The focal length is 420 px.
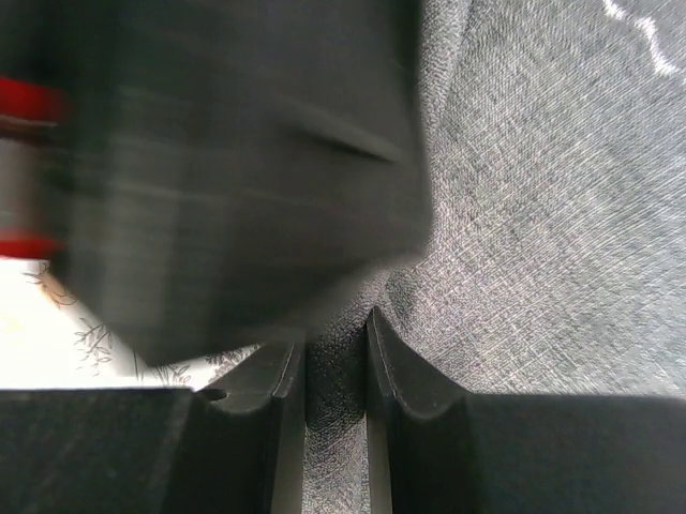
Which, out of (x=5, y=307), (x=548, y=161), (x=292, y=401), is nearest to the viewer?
(x=292, y=401)

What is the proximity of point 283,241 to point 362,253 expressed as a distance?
1.9 cm

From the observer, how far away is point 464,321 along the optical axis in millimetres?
155

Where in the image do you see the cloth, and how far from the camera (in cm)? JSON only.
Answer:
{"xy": [536, 214], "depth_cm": 14.3}

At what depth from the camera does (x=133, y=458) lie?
0.109 feet

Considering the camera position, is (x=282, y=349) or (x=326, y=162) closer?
(x=326, y=162)

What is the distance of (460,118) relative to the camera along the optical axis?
0.469ft

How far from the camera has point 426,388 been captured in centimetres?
7.8

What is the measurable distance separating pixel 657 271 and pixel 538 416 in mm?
141

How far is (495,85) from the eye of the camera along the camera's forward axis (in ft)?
0.457

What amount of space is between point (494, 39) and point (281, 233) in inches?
4.62

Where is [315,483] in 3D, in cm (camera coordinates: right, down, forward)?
(-1.1, 8.7, 16.5)

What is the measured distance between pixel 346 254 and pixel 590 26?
0.121 meters

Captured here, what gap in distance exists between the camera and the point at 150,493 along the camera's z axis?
0.118 feet

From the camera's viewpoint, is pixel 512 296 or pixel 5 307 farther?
pixel 5 307

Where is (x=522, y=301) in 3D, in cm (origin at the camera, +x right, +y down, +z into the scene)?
(6.3, 1.4, 14.9)

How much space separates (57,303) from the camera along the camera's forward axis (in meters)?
0.184

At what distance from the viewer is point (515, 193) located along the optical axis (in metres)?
0.143
